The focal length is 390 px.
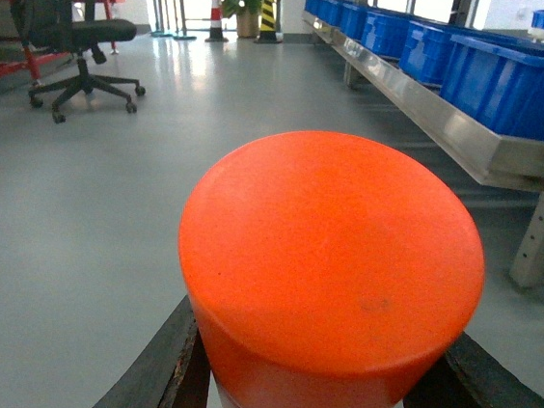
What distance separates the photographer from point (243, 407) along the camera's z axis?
3.01 inches

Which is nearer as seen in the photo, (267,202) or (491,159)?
(267,202)

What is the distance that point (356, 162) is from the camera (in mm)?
68

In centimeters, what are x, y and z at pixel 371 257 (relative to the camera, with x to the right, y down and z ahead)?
(1.6, 0.8, 6.1)

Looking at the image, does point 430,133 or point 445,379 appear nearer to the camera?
point 445,379

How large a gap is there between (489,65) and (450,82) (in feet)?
0.536

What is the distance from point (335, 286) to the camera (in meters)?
0.060

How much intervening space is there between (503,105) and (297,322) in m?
0.935

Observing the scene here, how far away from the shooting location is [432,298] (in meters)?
0.060

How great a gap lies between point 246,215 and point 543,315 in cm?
106.0

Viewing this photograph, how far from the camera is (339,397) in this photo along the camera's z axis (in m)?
0.062

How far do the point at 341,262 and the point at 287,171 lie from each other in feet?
0.060

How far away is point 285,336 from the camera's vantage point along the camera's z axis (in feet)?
0.190

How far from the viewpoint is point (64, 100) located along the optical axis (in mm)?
2010

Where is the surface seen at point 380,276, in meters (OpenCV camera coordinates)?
(0.017, 0.011, 0.061)

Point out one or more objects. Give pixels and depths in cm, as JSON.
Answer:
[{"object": "orange capacitor", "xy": [330, 279], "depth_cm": 6.0}]

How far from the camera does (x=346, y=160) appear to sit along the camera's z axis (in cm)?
6.9

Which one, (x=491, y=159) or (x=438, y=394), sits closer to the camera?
(x=438, y=394)
